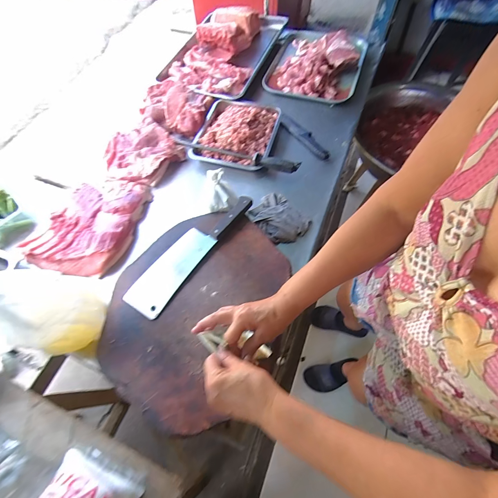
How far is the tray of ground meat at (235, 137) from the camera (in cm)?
89.8
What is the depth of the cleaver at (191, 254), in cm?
62.5
